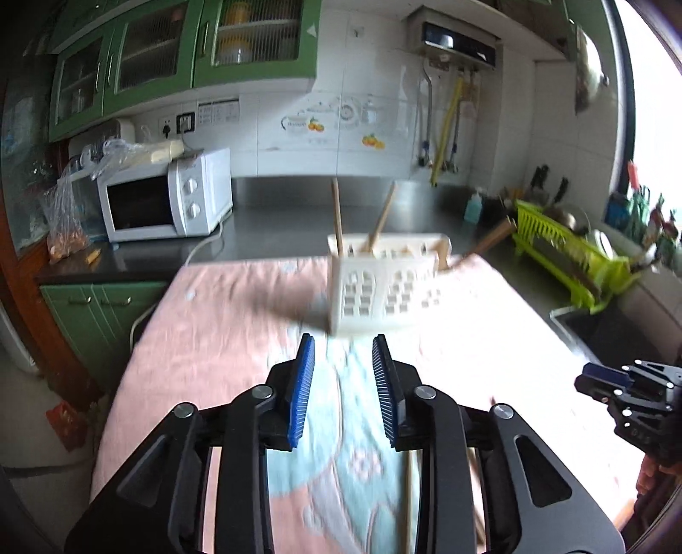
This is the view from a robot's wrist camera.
Not the pixel distance, the real one: how far is the point at (414,463) from the point at (362,355)?
A. 0.258 m B. 0.545 m C. 0.178 m D. 0.375 m
C.

what is distance of the point at (446,366) to the camera
A. 0.357 m B. 0.100 m C. 0.153 m D. 0.234 m
A.

Find the distance between the point at (362,355) and the camera.
A. 0.373 m B. 0.781 m
A.

Let me know the depth of the point at (317,169).
A. 4.856 m B. 1.024 m C. 0.470 m D. 2.229 m
B.

How much farther away does the point at (439,172) sit than the point at (414,463)?
A. 1.508 m B. 0.864 m
B.

Let me know the depth of the point at (129,241).
A. 1.254 m B. 0.685 m C. 4.207 m D. 2.297 m
B.

